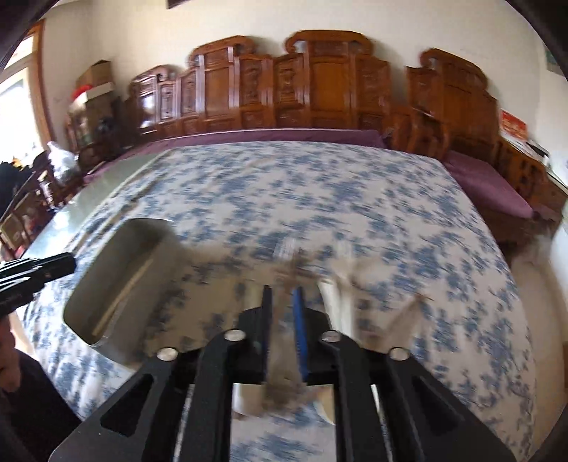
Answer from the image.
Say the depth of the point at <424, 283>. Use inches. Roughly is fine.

10 in

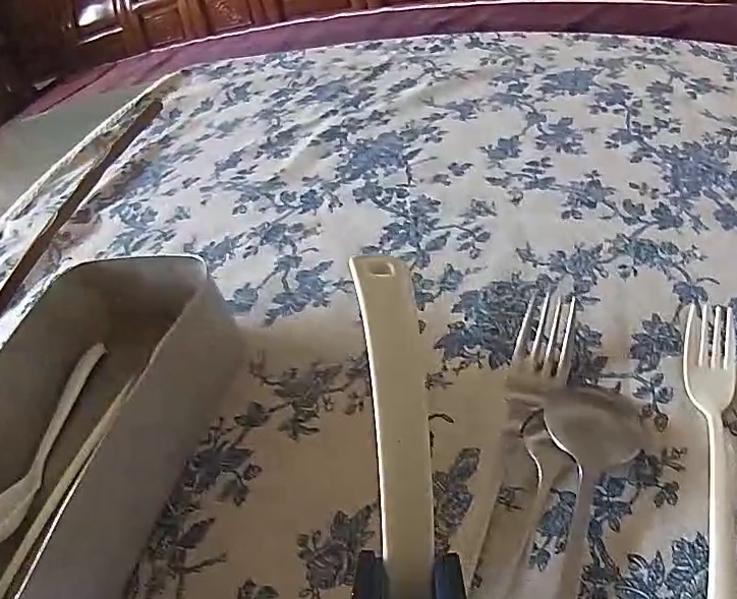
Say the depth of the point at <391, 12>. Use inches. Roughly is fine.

48 in

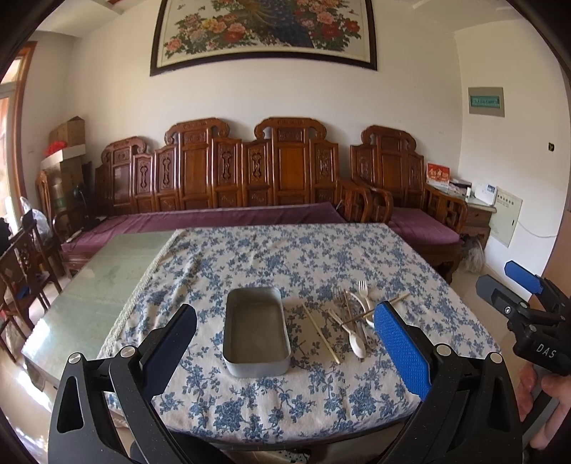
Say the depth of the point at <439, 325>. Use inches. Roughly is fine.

17 in

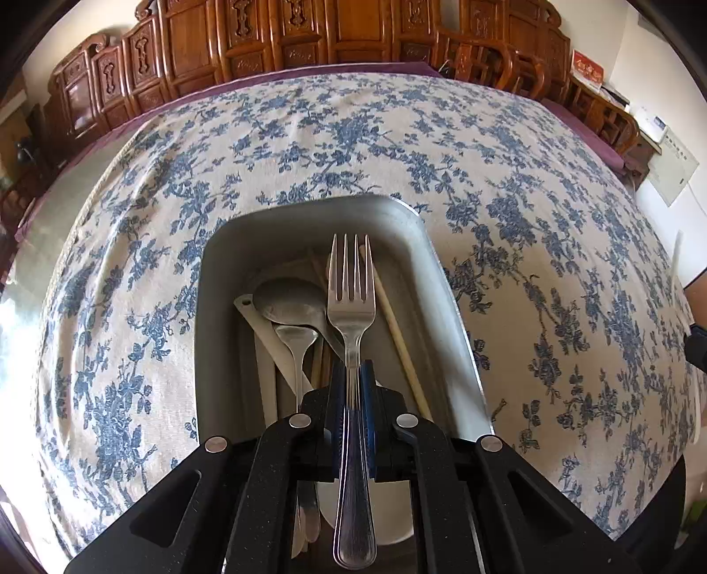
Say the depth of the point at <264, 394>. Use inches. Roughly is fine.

6 in

